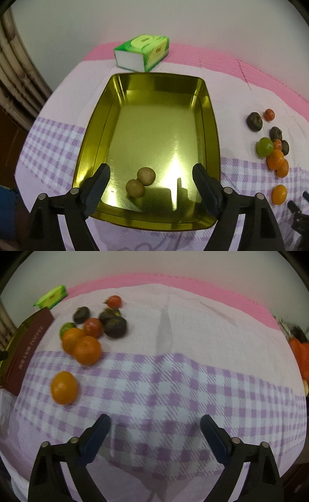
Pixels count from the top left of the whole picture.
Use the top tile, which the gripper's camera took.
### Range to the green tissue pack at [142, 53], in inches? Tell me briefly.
Estimated at 10 inches.

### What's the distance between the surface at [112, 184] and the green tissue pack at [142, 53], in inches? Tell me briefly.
10 inches or so.

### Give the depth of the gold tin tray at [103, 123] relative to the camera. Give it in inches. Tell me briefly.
About 8 inches.

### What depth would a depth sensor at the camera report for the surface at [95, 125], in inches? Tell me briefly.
Roughly 7 inches from the viewpoint.

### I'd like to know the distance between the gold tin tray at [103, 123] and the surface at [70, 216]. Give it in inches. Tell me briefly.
The distance is about 7 inches.

